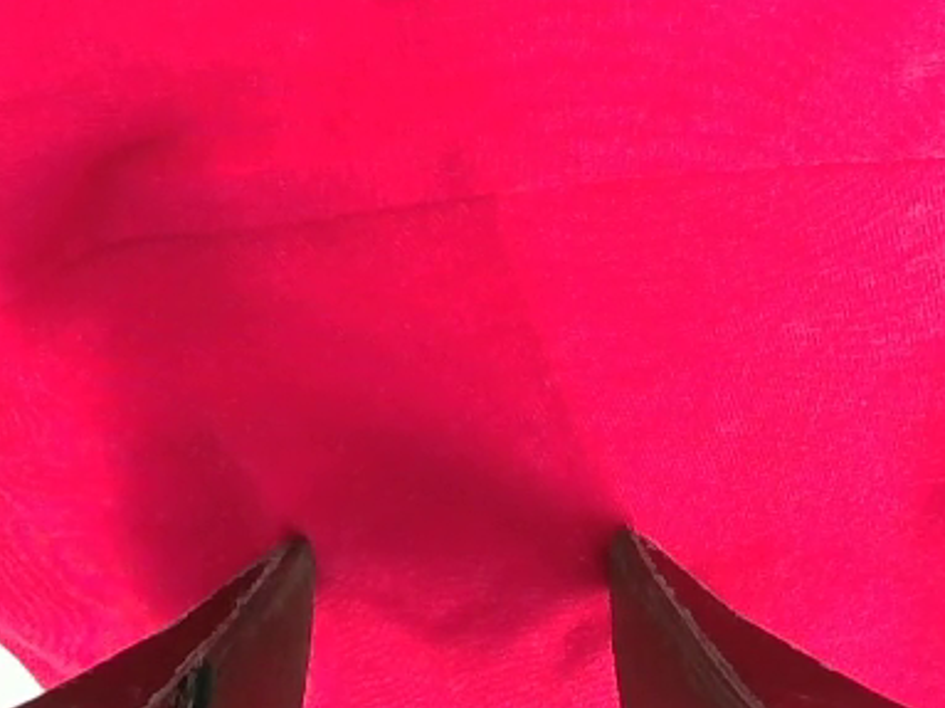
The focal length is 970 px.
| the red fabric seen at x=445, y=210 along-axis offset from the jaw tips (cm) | 2.5 |
